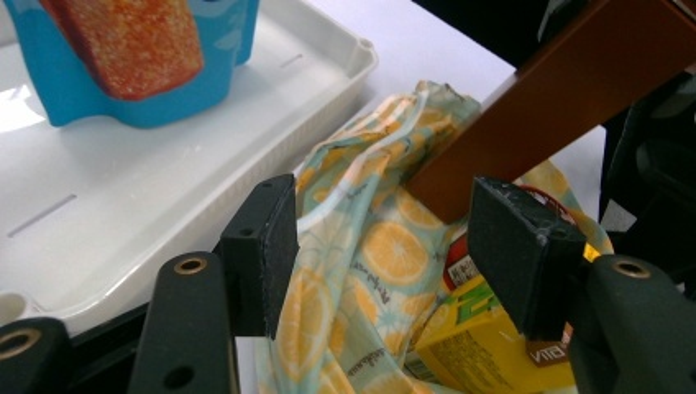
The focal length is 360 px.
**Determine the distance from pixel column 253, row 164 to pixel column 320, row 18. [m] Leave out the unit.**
0.199

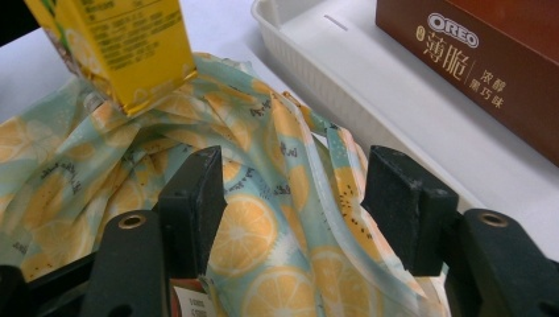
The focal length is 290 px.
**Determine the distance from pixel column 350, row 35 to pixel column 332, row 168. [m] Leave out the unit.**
0.168

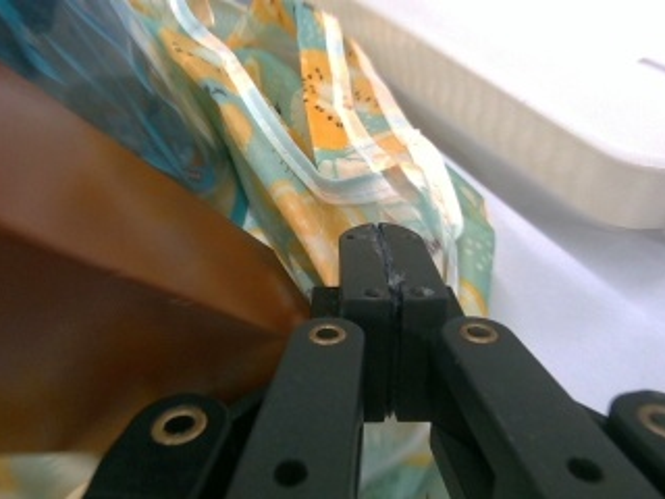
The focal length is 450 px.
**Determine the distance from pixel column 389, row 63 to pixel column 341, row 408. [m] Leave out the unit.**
0.167

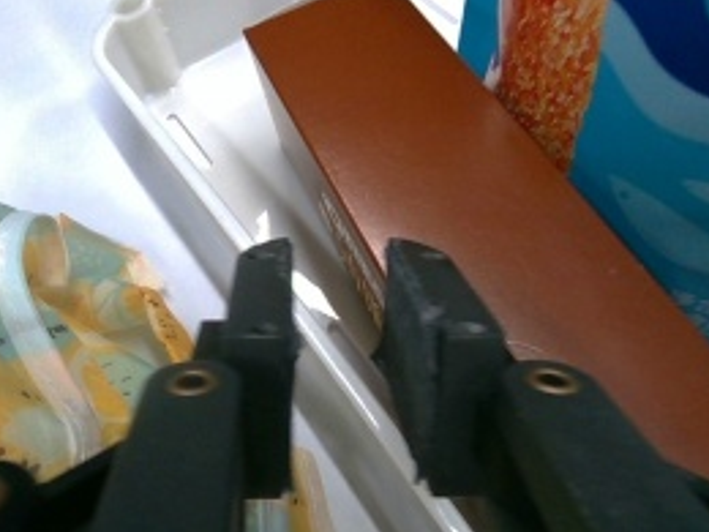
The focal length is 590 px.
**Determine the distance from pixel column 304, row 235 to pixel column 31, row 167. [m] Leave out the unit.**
0.121

